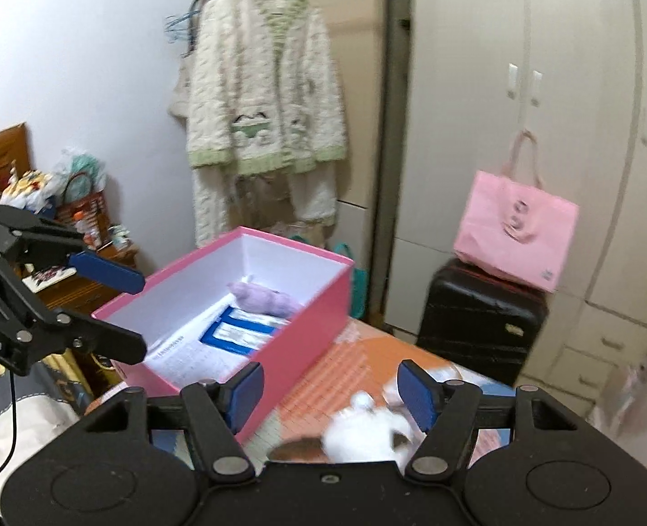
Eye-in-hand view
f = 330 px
(1) Is the box at (316, 304) less than 290 mm from the camera? Answer yes or no.
Solution: no
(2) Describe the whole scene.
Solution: A black gripper with blue-tipped fingers is in front of an open pink box holding a purple soft item and some blue and white items, with a white plush toy lying beside it. Behind them, a pink bag sits on a black case in front of pale cupboards, and a cream and green garment hangs nearby. Another black gripper arm reaches in from the left, near a cluttered wooden piece of furniture.
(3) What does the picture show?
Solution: It shows a robot gripper's view of a room with an open pink box, a white plush toy, a pink bag on a black case, hanging clothes and pale cupboards.
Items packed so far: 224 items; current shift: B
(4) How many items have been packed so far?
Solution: 224 items
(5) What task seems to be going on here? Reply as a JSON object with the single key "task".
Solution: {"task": "putting soft toys and other items into an open box"}
(6) Which one's further back, the white plush at (366, 436) or the spot at pixel (463, 43)? Tell me briefly.
Solution: The spot at pixel (463, 43), it's more distant.
